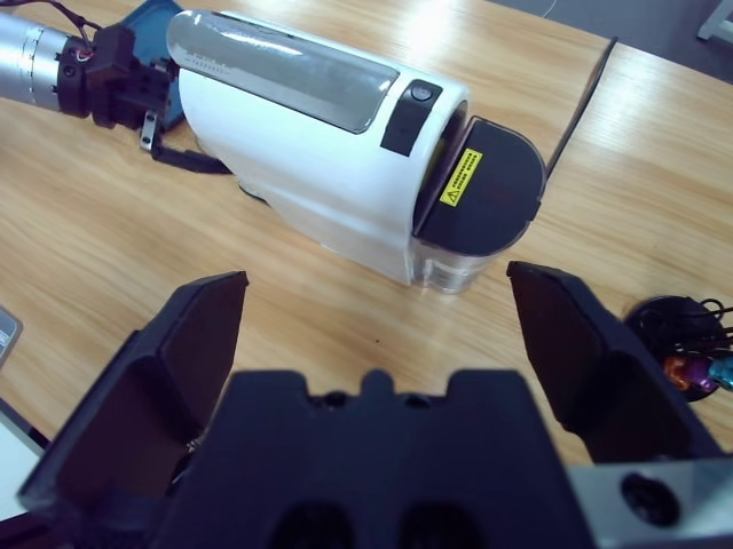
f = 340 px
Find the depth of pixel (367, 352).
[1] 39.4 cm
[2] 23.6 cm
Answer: [1] 39.4 cm
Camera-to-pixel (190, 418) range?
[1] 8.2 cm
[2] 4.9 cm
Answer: [1] 8.2 cm
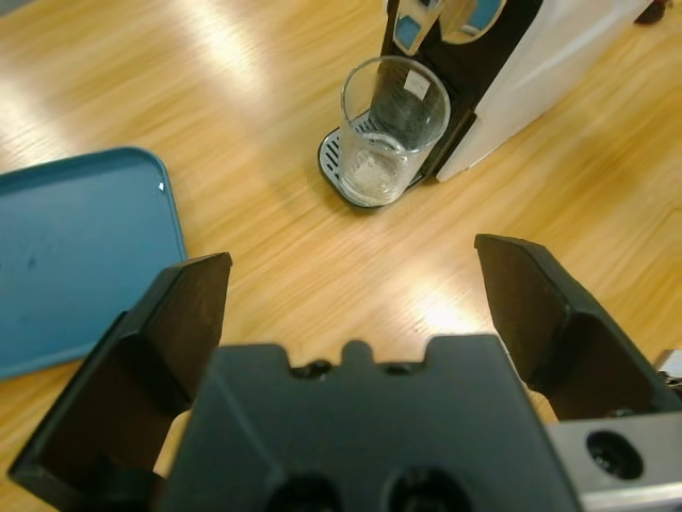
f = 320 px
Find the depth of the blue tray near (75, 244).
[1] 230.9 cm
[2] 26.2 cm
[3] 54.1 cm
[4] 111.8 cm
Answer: [2] 26.2 cm
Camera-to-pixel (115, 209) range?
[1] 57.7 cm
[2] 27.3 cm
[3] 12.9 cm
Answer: [2] 27.3 cm
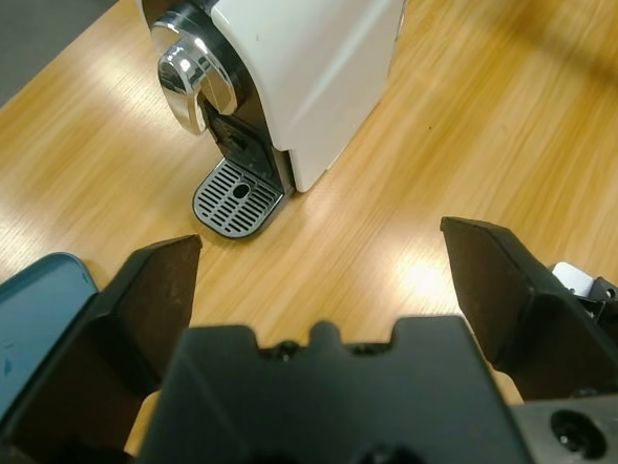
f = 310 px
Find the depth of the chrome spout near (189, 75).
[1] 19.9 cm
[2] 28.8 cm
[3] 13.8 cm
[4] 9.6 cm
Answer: [1] 19.9 cm
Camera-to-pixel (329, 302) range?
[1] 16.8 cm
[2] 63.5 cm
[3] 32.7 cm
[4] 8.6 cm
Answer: [3] 32.7 cm
